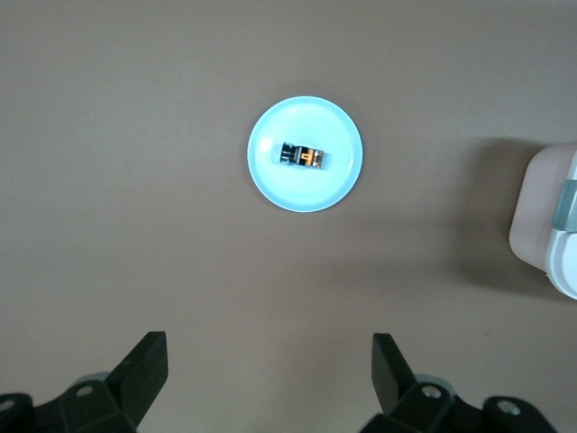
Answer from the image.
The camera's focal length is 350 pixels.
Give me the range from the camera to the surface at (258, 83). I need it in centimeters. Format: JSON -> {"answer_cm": 57.1}
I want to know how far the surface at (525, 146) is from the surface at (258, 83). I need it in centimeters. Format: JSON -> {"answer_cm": 45.4}
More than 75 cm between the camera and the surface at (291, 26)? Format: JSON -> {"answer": false}
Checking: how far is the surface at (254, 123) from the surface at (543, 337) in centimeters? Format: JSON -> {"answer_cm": 63.3}
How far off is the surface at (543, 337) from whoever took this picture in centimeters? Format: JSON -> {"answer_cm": 61.9}
